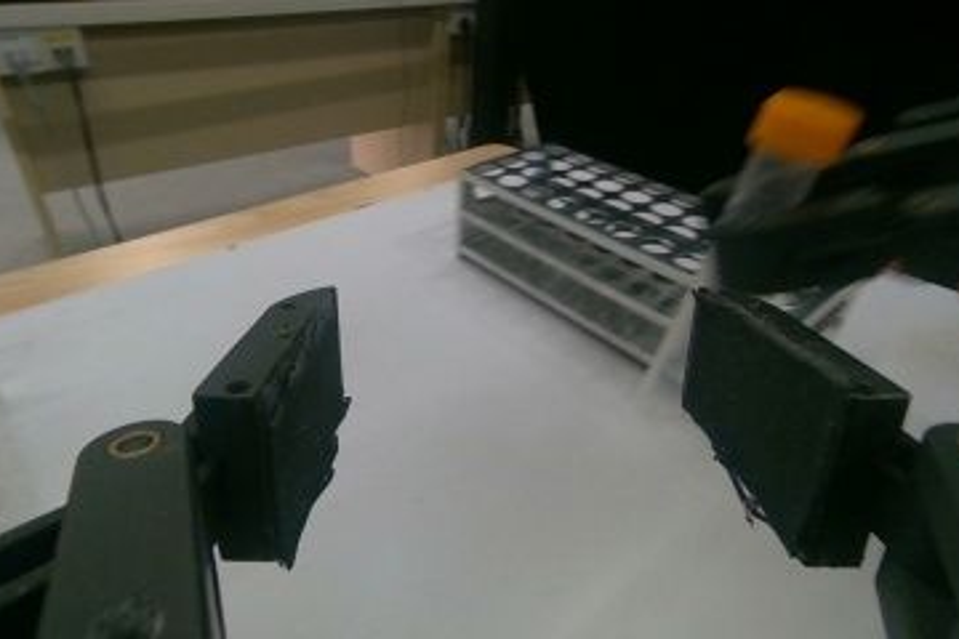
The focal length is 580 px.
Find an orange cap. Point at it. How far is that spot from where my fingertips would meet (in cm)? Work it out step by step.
Where the fingertips would meet: at (503, 357), depth ~ 11.4 cm
Orange cap: at (805, 123), depth ~ 13.7 cm
Ahead = object depth - fingertip depth = 13.7 - 11.4 = 2.3 cm
Right of the fingertips ~ 7.4 cm
Down from the fingertips ~ -5.4 cm
Straight-line distance = sqrt(ahead**2 + right**2 + down**2) = sqrt(2.3**2 + 7.4**2 + (-5.4)**2) = 9.4 cm
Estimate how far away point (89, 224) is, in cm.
144.1
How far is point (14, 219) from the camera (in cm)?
192.0
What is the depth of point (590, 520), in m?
0.26
